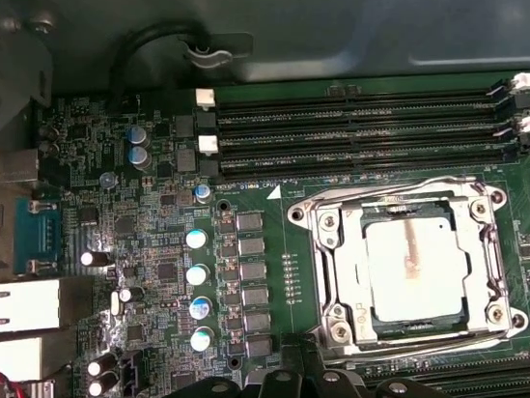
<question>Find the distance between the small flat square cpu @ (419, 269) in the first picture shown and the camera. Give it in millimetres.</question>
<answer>160 mm</answer>
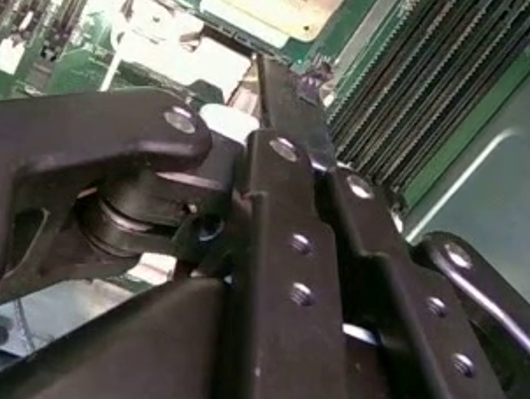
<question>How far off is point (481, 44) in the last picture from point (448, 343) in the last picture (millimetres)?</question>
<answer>149 mm</answer>
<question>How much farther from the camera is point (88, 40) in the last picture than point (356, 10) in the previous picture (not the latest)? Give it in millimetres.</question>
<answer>73 mm</answer>
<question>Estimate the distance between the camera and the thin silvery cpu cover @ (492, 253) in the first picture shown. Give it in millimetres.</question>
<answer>164 mm</answer>
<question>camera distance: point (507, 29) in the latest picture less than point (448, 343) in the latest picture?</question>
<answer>no</answer>
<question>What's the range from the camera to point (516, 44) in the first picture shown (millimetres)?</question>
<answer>165 mm</answer>
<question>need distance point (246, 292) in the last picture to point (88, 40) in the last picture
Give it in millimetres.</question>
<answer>152 mm</answer>
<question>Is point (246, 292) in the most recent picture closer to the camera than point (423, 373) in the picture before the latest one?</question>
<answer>yes</answer>
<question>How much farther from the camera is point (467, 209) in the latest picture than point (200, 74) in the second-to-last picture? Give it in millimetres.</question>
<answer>64 mm</answer>
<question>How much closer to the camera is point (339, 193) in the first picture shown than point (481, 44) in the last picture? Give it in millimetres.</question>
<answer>46 mm</answer>
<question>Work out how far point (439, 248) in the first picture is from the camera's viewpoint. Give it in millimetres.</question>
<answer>162 mm</answer>
